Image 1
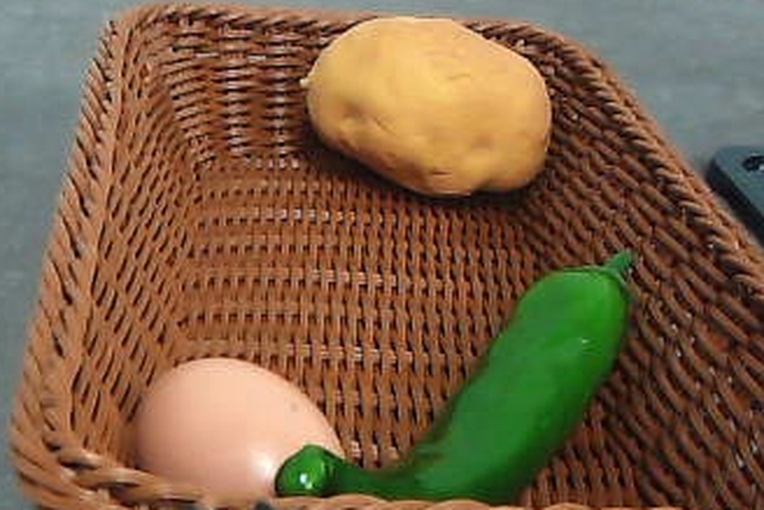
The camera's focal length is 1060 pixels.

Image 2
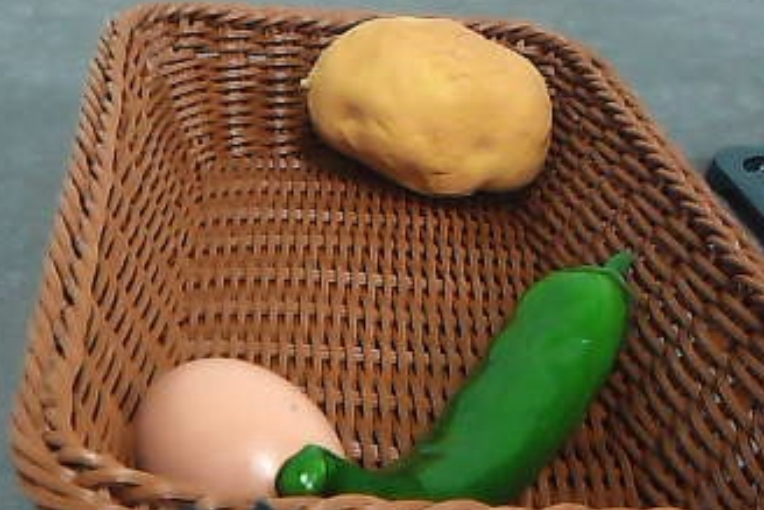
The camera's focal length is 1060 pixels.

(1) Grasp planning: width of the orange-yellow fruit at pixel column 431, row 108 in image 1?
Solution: approx. 6.3 cm
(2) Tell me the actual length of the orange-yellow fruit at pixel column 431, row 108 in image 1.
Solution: approx. 9.3 cm
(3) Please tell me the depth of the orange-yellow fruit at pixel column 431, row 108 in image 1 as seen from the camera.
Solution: approx. 37.7 cm
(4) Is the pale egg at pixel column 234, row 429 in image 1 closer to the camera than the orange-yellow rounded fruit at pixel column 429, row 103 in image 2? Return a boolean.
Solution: true
